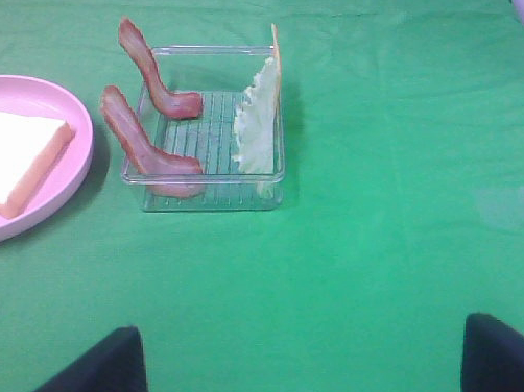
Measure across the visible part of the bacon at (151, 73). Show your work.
Real size ≈ 10.3 cm
Edges: (119, 38), (193, 117)
Apparent size = √((193 − 119)² + (117 − 38)²) = 108 px
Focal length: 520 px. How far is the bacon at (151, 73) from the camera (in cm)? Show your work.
Distance = focal length × real size / apparent size = 520 × 10.3 / 108 = 49.6 cm
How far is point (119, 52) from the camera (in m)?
0.60
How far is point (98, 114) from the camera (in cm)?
53.5
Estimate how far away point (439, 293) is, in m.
0.41
